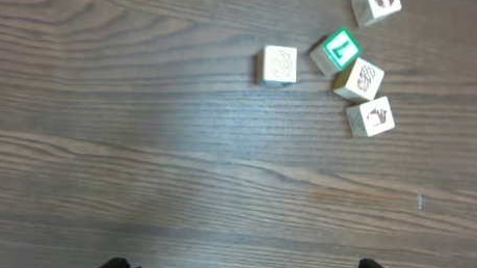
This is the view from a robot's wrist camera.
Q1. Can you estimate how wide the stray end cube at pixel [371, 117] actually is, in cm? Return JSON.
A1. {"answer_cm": 4.0}

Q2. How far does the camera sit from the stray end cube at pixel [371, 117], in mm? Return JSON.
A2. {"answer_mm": 314}

